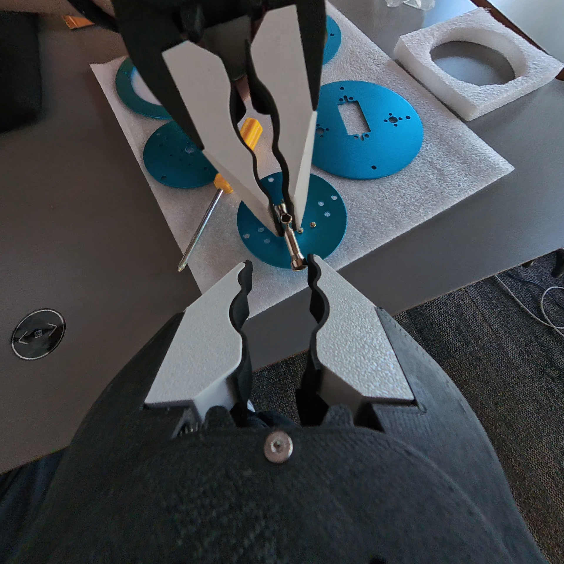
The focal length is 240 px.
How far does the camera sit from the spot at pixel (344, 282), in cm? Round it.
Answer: 11 centimetres.
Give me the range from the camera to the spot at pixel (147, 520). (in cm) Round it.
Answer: 4 centimetres.
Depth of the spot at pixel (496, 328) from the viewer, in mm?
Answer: 852 millimetres.
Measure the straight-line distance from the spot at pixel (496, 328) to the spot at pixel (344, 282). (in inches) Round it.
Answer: 42 inches.
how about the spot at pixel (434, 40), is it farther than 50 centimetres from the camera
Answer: Nope.
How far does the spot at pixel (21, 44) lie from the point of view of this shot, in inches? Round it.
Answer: 9 inches.
